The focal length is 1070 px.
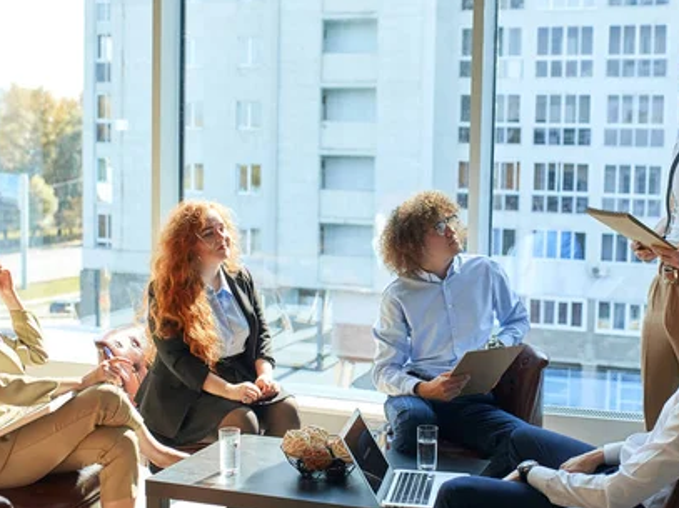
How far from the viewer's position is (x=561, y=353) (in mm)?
4810

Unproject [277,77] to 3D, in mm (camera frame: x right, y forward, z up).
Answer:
(-300, 5236, 863)

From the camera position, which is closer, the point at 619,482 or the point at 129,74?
the point at 619,482

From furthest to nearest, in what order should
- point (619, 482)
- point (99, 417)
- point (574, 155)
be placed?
1. point (574, 155)
2. point (99, 417)
3. point (619, 482)

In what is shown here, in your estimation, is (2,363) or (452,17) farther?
(452,17)

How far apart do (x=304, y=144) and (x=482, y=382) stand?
190 centimetres

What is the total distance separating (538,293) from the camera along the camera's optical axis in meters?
4.82

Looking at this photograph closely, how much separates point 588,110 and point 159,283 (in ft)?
6.55

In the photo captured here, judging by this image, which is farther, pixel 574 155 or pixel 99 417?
pixel 574 155

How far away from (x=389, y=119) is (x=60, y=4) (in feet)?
6.62

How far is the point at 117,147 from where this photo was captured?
568 cm

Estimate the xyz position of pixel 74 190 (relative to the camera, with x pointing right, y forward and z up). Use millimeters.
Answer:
(-1447, 5884, 345)

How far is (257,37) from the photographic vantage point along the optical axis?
527 centimetres

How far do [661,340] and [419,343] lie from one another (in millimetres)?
921

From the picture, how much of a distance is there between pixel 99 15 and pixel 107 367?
2489 millimetres

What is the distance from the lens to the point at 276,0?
522 cm

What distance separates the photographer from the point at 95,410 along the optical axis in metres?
3.47

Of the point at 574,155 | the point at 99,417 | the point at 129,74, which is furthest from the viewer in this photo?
the point at 129,74

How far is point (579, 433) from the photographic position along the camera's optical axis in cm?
464

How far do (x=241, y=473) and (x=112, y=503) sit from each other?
0.53m

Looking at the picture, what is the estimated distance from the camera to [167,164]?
216 inches

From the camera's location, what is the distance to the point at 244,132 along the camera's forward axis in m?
5.33

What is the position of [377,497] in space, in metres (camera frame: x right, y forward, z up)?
(0.11, 2.95, -0.68)
